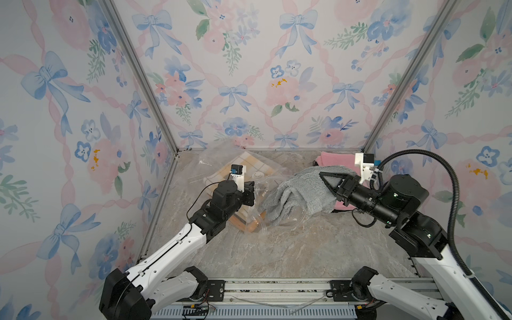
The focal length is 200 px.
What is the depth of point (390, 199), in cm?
41.9
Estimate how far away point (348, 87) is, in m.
0.970
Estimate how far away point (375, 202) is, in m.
0.466
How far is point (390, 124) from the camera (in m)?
1.067
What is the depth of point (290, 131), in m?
1.179
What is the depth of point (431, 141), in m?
0.797
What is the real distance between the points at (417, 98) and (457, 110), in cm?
21.1
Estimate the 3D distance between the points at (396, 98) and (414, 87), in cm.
8.2
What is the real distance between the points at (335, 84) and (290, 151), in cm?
44.5
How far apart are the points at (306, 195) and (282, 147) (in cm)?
79.1
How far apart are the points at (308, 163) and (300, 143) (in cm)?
16.0
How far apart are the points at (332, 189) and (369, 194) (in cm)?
8.5
